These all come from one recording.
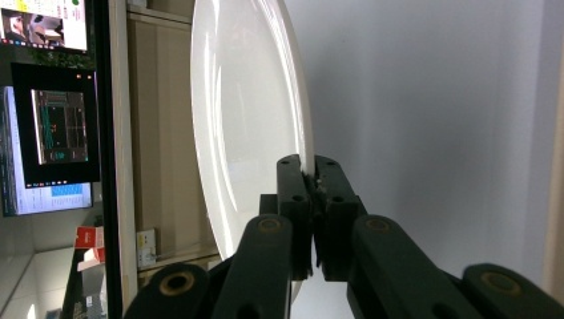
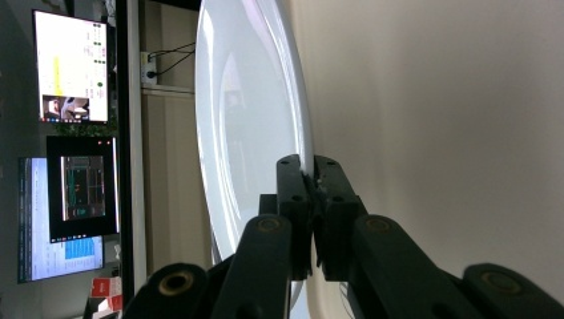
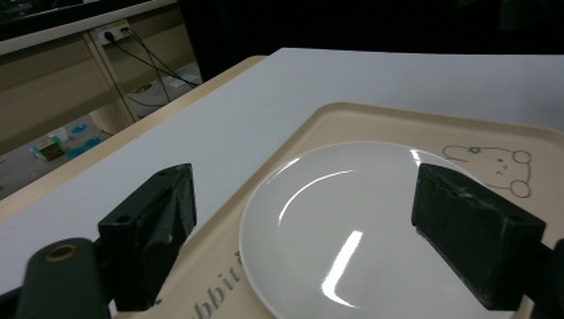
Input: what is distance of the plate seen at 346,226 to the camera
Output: about 24.7 cm
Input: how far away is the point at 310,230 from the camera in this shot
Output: about 25.0 cm
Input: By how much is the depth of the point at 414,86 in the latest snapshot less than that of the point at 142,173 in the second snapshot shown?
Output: 102.4 cm
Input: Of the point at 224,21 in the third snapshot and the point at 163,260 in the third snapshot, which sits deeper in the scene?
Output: the point at 224,21 in the third snapshot
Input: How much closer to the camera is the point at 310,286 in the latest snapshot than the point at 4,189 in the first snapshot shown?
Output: 297.9 cm
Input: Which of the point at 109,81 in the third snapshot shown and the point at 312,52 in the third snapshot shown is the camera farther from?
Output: the point at 109,81 in the third snapshot shown
